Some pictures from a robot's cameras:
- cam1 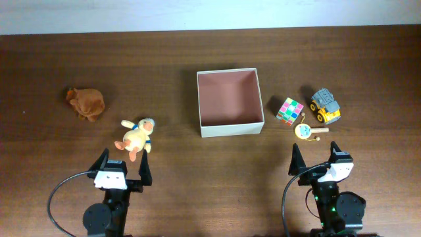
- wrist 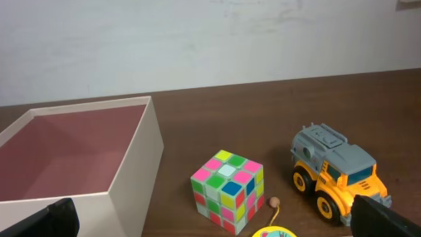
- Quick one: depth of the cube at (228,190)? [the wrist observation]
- 26.2 centimetres
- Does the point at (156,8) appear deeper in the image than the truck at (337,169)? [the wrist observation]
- yes
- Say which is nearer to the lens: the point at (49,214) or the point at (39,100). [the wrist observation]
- the point at (49,214)
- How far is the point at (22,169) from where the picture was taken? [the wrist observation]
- 37.4 centimetres
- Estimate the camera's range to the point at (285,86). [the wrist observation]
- 57.5 centimetres
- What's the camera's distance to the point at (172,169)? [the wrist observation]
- 38.7 centimetres
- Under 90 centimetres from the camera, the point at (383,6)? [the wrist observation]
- yes
